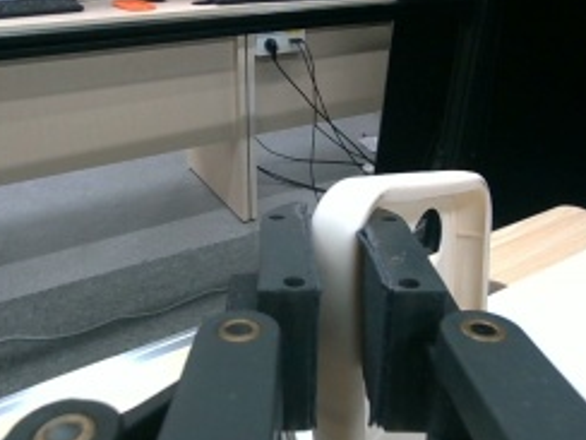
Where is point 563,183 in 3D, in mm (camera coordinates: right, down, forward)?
(672, -90, 1300)

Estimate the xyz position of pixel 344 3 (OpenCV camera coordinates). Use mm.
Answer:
(123, -517, 1237)

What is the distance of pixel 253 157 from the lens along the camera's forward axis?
179.9 cm

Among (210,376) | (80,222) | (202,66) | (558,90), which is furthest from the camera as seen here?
(80,222)

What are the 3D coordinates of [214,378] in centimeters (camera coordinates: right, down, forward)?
(-0.9, 1.9, 6.2)

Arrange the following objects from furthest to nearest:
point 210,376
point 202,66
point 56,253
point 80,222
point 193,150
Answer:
point 193,150 > point 80,222 > point 56,253 > point 202,66 > point 210,376

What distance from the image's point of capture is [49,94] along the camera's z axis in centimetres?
139.5

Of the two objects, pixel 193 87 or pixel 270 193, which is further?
pixel 270 193

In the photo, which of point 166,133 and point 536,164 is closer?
point 536,164

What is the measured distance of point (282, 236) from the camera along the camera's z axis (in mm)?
97

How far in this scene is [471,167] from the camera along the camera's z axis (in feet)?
5.015

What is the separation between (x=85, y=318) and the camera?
1470mm

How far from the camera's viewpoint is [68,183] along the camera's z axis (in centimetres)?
219.3

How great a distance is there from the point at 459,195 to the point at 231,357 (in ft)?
0.372

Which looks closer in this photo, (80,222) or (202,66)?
(202,66)

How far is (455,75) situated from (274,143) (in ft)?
3.731

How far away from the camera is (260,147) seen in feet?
7.911

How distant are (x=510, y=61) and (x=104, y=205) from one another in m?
1.512

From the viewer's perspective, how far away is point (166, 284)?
1.605 meters

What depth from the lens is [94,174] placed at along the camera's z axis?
2.263 m

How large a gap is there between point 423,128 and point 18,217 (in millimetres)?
1518

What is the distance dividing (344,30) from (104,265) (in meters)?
1.099

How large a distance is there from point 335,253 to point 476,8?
1.424m
